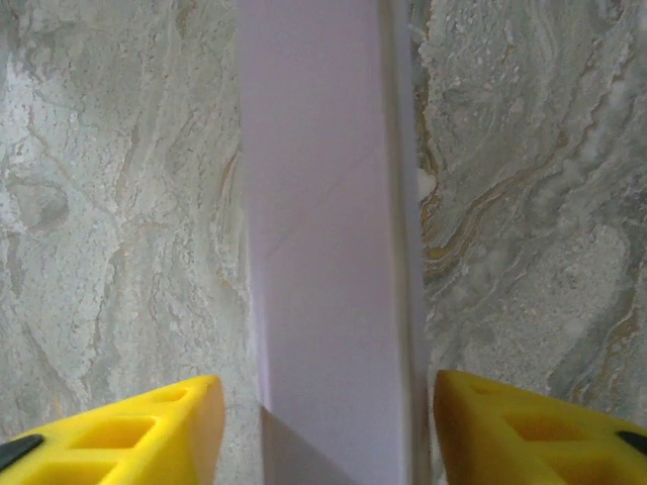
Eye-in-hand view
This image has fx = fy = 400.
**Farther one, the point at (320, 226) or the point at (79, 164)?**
The point at (79, 164).

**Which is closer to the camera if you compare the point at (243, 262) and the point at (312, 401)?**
The point at (312, 401).

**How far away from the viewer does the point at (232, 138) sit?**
228 mm.

